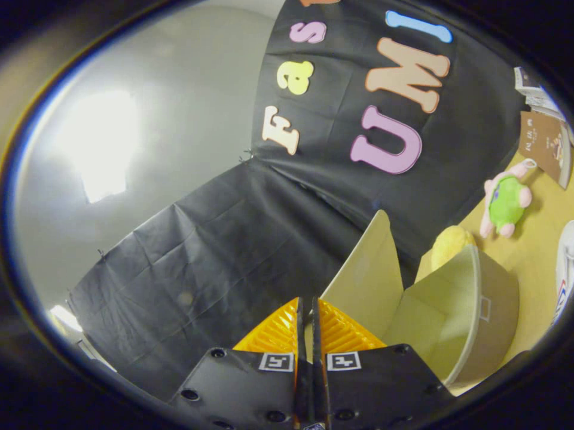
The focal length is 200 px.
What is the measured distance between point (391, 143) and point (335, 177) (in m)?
0.405

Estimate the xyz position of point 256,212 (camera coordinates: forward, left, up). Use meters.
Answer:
(1.119, 0.178, 0.015)

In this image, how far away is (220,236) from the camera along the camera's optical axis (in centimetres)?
99.4

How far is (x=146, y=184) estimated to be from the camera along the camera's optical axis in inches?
51.01

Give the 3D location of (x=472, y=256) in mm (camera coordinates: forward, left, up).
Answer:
(196, -287, -72)

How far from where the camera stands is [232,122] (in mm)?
1355

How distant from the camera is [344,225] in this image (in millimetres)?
1033

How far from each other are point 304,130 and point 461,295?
1.124 meters

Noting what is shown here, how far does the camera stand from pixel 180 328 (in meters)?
0.629

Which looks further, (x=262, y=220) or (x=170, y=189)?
(x=170, y=189)

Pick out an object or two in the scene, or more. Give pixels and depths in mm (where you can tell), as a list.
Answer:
- wooden table (533, 257)
- yellow plush (449, 243): 391 mm
- green-and-pink plush toy (504, 202)

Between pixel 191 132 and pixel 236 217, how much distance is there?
35.04 inches

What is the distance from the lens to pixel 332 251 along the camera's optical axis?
0.973 m

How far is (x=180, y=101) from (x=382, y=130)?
4.491 feet

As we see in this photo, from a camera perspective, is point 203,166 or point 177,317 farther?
point 203,166

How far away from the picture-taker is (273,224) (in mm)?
1066

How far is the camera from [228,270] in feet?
2.842

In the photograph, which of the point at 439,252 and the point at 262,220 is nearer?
the point at 439,252
